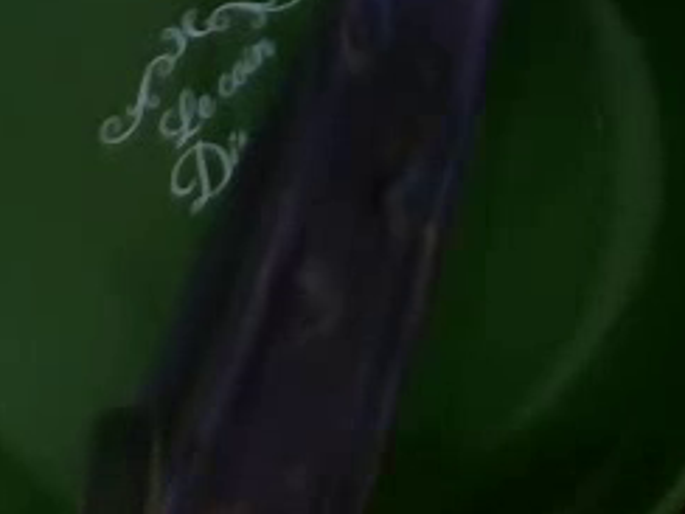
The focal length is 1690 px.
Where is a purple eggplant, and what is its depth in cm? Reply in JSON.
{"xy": [307, 301], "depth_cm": 29.5}
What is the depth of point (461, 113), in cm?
30.6
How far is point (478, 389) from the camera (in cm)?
32.4
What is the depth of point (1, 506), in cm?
35.0
